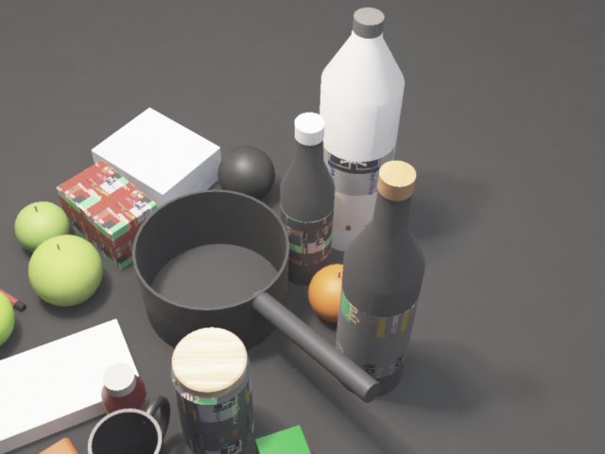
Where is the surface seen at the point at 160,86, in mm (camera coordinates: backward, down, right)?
(-1193, -210, -213)

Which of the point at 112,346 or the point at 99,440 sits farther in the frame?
the point at 112,346

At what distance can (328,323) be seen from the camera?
0.917 m

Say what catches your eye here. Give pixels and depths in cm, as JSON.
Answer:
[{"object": "ball", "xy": [247, 171], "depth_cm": 98.6}, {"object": "bottle", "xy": [382, 283], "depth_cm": 71.1}, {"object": "pot", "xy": [226, 270], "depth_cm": 96.1}, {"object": "box", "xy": [161, 157], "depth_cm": 101.5}]

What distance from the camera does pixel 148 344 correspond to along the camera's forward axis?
89.4 cm

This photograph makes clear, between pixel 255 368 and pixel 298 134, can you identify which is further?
pixel 255 368

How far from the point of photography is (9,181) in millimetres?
1058

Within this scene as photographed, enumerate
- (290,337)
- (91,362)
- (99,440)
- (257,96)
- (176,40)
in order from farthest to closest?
(176,40) > (257,96) > (91,362) > (290,337) > (99,440)

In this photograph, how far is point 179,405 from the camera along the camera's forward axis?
0.749m

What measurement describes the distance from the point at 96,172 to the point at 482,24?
0.698 meters

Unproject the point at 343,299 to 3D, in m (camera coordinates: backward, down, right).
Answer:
(-0.765, 0.069, 0.039)

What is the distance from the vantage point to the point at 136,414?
0.735m

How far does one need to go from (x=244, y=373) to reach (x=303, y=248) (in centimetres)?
21.4

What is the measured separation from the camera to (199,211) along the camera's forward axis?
3.086ft

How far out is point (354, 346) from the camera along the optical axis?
79.3 cm

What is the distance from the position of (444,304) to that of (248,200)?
0.857 feet

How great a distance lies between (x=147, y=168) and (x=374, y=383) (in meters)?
0.436

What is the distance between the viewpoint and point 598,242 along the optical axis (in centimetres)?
100.6
